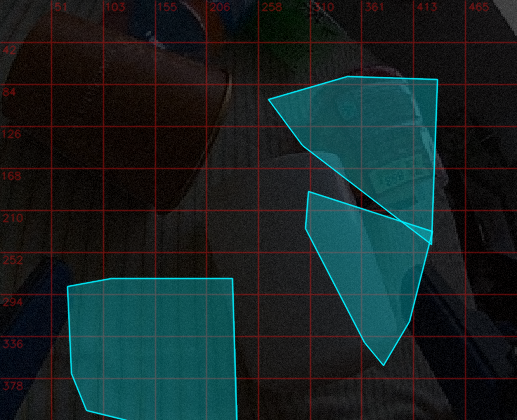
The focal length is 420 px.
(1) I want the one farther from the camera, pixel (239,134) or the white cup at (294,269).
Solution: Pixel (239,134) lies farther out.
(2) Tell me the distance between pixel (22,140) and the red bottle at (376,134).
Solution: I'd say 0.210 m.
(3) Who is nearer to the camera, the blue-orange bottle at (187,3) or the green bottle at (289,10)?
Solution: The blue-orange bottle is the nearer one.
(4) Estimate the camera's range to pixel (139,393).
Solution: The depth is 0.154 m.
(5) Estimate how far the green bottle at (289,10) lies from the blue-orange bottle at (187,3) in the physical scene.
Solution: Close to 0.140 m.
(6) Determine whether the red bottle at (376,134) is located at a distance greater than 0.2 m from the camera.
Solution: Yes
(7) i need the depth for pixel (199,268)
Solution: 0.202 m from the camera.
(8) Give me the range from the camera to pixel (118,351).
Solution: Roughly 0.156 m.
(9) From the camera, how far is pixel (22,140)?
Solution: 0.162 m or so.
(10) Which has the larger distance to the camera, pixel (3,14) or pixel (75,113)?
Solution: Farther: pixel (3,14)
